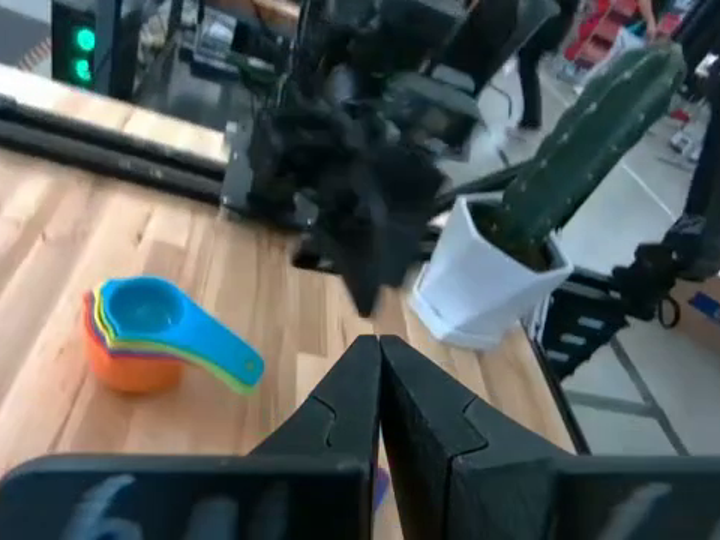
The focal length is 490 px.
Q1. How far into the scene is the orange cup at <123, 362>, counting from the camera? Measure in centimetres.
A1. around 34.9 cm

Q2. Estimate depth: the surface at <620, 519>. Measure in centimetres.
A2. around 3.7 cm

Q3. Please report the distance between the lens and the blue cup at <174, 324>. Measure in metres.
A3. around 0.358 m

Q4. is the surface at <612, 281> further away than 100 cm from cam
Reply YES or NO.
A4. NO

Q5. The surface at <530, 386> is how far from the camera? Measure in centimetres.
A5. around 58.6 cm

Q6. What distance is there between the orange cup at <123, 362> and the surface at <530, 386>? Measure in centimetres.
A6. around 45.1 cm

